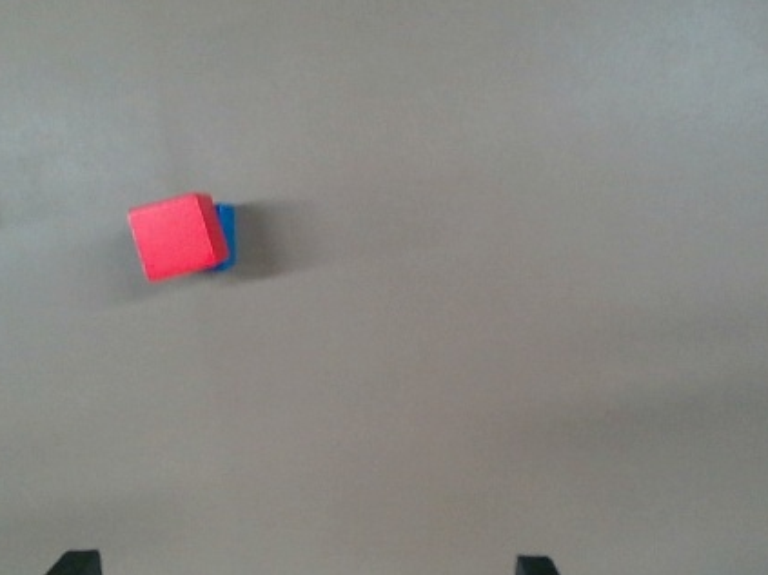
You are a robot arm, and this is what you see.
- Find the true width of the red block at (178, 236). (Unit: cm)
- Around 5.3 centimetres, I'd say.
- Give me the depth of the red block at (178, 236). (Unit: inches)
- About 17.5 inches.
